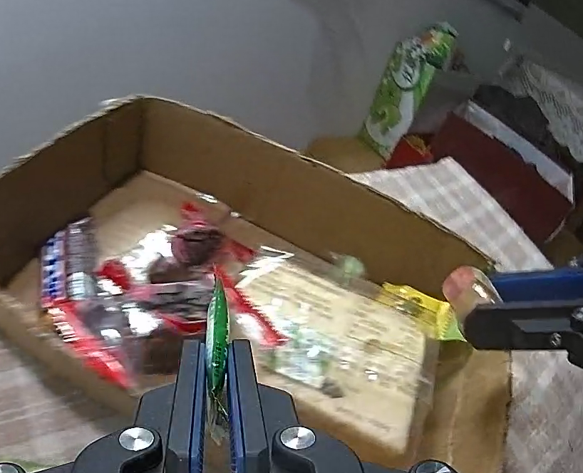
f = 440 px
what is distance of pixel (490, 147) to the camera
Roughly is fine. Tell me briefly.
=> 75cm or so.
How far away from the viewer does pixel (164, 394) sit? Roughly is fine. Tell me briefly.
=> The camera is 10cm from pixel (164, 394).
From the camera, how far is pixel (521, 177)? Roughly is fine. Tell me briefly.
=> It's about 75cm away.
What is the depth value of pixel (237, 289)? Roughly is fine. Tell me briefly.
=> Roughly 19cm from the viewpoint.
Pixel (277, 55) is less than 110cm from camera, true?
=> yes
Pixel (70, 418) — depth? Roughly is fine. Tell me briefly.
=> Somewhere near 17cm.
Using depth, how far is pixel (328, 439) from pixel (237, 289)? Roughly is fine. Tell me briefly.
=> That's roughly 12cm.
